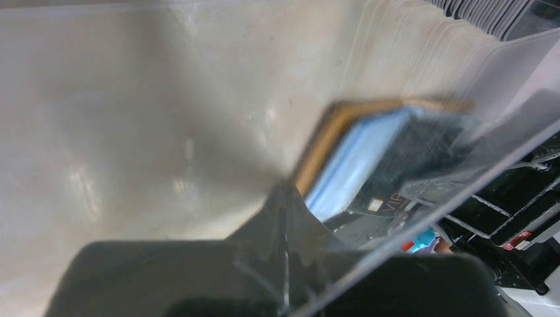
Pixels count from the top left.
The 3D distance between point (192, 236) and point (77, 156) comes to 71 millimeters.
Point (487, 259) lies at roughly 343 millimeters from the camera.
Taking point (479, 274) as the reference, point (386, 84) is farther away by 104 millimeters.
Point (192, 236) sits 133 millimeters from the camera.
